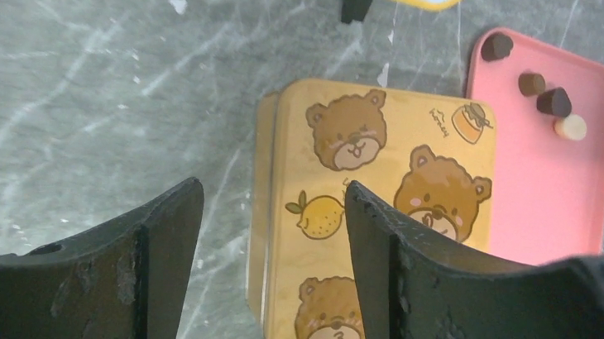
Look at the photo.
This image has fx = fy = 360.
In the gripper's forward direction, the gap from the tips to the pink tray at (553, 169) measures 14.5cm.
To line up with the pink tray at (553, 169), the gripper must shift right.
